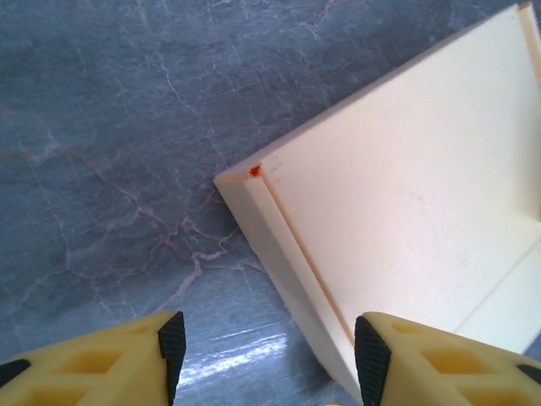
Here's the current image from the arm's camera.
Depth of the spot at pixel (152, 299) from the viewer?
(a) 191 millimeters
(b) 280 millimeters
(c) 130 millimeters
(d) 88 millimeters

(c)

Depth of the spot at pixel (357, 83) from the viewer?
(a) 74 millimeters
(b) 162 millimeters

(b)

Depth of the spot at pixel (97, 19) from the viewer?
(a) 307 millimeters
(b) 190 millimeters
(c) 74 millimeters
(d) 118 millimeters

(d)

